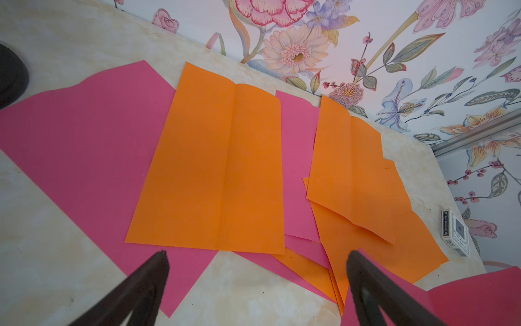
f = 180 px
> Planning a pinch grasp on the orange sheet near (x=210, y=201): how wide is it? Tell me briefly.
About 0.208 m across.
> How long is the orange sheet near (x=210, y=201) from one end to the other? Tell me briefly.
About 0.299 m.
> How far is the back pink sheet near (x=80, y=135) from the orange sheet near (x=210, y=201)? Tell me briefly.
0.185 m or so.
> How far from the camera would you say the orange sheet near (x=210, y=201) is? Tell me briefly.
Maybe 0.264 m.
